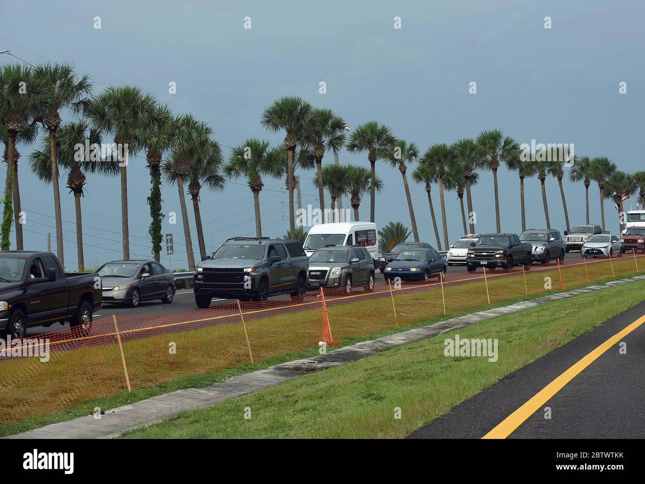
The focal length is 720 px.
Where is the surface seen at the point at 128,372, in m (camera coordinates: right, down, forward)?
(-3.21, 2.16, 11.91)

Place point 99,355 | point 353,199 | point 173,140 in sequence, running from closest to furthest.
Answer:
point 99,355 → point 173,140 → point 353,199

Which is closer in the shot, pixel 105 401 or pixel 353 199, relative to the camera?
pixel 105 401

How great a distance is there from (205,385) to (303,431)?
4714mm

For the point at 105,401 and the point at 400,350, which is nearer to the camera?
the point at 105,401

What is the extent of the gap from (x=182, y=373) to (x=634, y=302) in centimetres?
1308

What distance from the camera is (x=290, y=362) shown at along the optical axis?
45.1 ft

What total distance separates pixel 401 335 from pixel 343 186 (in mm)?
53613

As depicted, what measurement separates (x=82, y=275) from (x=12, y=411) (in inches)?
286

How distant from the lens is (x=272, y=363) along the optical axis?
13493 mm

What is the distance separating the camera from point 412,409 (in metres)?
7.48

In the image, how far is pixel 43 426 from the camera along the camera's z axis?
864 centimetres

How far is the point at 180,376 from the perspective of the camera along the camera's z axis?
12.0 meters

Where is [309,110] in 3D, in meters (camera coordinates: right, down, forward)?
(-0.98, -10.26, 55.94)

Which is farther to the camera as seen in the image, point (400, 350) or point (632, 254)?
point (632, 254)

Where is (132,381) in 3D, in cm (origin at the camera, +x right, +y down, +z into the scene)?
(-302, 222, 1139)

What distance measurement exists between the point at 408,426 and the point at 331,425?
0.78 m

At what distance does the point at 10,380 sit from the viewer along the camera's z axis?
10857 millimetres

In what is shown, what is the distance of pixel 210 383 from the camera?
1160 cm

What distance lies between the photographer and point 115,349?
1337 centimetres

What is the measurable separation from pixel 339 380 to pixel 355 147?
187 ft

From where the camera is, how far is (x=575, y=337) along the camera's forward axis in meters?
12.9

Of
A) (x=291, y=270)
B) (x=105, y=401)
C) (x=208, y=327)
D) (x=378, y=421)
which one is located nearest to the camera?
(x=378, y=421)
